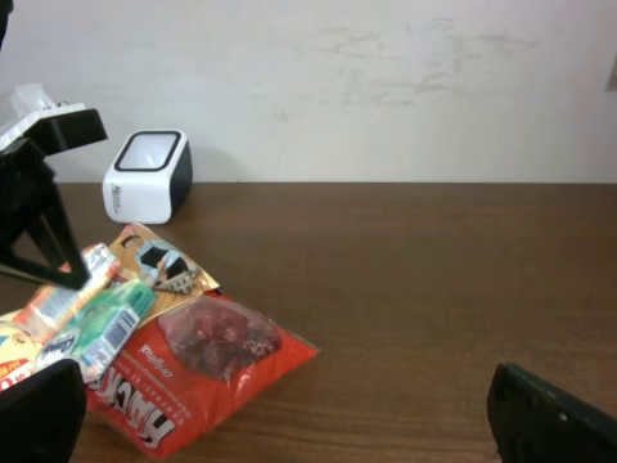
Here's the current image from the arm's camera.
The front-to-back separation from the surface at [527, 324] back to the surface at [244, 183] is 27.8 cm.
The front-to-back separation from the surface at [341, 284] back to the surface at [352, 63] is 13.6 cm.
The surface at [588, 144] appears at a camera distance of 57.4 cm.
The camera depth at the surface at [454, 216] is 51.9 cm.
The surface at [537, 19] appears at a camera distance of 50.5 cm.
